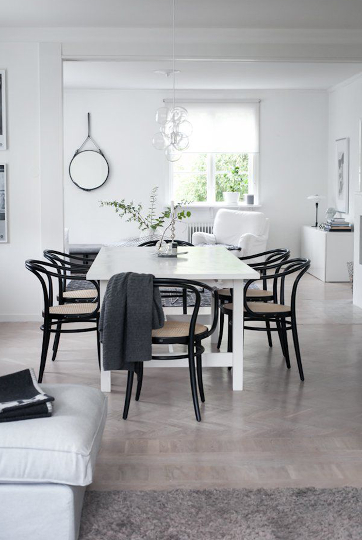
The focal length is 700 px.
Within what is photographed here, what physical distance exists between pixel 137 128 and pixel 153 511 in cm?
888

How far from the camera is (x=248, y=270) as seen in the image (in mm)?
4248

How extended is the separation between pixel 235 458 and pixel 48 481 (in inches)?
45.1

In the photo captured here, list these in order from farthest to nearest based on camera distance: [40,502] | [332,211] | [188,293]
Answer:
[332,211], [188,293], [40,502]

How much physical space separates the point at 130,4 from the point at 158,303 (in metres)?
3.11

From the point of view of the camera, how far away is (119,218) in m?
11.1

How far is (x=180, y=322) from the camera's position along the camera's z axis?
4.13 m

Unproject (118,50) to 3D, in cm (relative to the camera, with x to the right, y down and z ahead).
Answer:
(-59, -207, 658)

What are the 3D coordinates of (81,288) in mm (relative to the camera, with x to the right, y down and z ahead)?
(-1215, 226, 8503)

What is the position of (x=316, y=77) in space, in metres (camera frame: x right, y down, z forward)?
(1.87, -2.65, 9.60)

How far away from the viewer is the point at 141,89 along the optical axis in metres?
10.8

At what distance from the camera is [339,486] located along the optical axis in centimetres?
291

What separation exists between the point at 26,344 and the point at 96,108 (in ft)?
19.9

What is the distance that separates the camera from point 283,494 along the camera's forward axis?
279cm

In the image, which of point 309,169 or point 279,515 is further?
point 309,169

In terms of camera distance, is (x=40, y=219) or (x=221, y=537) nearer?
(x=221, y=537)

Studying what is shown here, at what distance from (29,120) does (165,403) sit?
3.56m

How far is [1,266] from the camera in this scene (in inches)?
265

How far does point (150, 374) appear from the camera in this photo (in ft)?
15.6

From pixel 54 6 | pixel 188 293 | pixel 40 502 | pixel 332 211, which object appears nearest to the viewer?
pixel 40 502

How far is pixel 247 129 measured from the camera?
11.0 metres

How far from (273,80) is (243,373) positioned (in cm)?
632

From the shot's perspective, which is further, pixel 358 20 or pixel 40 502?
pixel 358 20
